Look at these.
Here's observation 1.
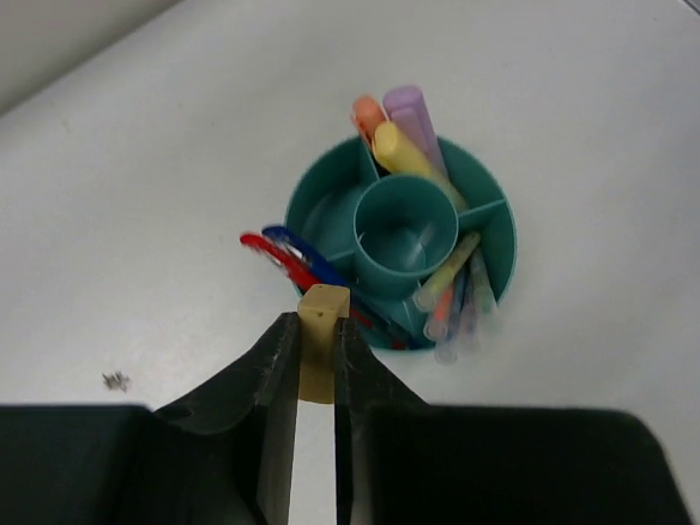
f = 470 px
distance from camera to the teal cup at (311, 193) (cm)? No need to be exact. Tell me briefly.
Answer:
I'd estimate 33 cm.
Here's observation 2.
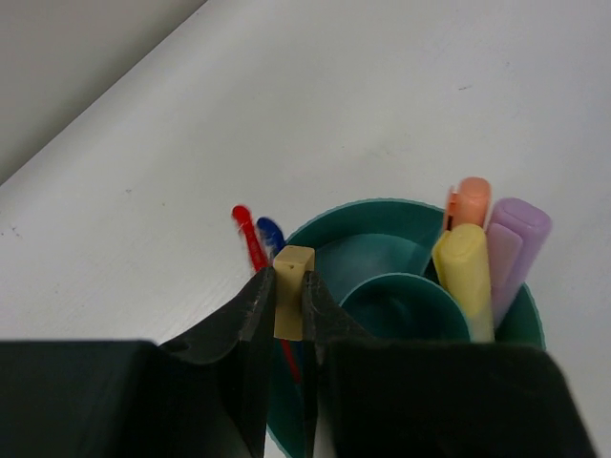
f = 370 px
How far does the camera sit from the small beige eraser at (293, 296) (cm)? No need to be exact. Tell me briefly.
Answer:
14 cm or so.
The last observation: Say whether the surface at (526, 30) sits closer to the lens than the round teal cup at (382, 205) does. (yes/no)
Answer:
No
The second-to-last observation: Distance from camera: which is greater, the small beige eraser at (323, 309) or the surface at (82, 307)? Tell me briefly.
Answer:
the surface at (82, 307)
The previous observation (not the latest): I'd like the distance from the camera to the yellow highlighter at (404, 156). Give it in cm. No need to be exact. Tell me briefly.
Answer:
Roughly 28 cm from the viewpoint.
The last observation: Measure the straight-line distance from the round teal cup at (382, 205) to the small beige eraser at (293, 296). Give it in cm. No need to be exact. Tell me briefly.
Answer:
About 9 cm.
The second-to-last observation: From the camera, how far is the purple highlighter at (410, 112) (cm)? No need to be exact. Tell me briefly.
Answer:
Close to 28 cm.
